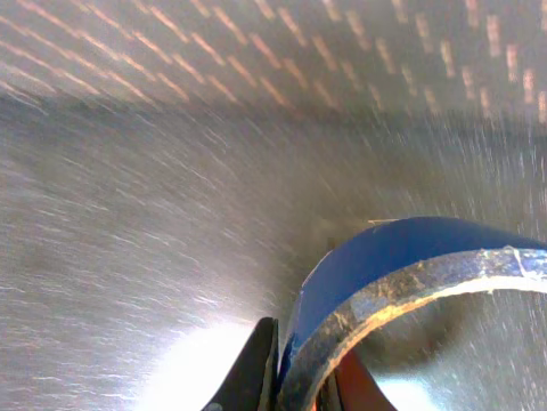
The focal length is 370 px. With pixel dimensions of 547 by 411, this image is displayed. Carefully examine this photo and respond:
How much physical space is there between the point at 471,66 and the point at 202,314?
0.17m

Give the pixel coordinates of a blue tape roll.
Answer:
(413,268)

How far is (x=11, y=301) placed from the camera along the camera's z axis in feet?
0.67

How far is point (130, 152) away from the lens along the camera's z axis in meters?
0.21

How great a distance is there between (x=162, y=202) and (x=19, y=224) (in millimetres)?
82

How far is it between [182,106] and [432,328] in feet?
0.57

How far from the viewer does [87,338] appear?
19.5 centimetres

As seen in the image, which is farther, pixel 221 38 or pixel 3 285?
pixel 3 285

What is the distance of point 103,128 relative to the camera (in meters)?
0.22

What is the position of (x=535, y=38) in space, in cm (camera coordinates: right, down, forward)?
(11.1, -7.1, 15.2)

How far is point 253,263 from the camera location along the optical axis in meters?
0.19

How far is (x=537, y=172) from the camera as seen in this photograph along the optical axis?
6.92 inches

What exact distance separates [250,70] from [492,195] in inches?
5.34

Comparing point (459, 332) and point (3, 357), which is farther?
point (3, 357)

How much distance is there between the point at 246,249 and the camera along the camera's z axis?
19.2 cm

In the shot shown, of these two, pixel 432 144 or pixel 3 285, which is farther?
pixel 3 285

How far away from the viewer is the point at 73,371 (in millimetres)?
193

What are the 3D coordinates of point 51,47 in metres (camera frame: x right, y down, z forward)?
(-0.112, -0.080, 0.196)
